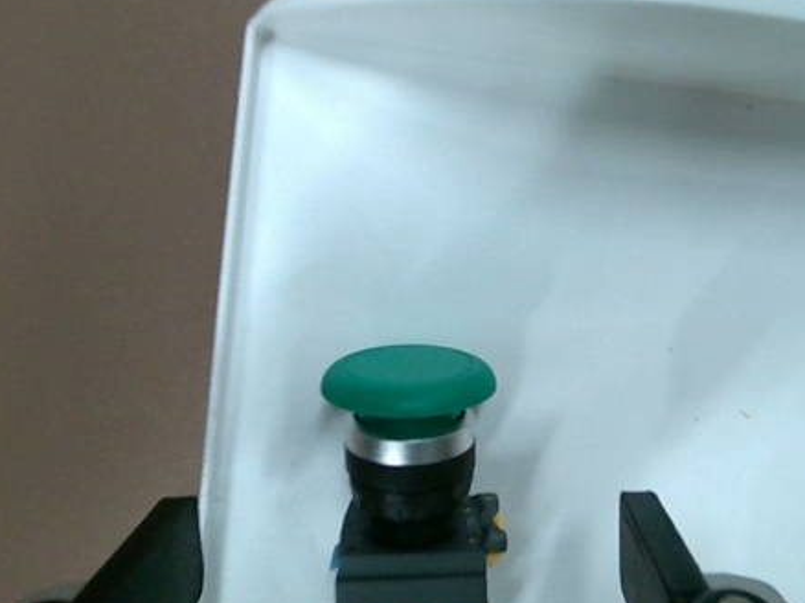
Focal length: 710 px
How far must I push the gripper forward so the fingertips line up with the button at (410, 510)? 12 mm
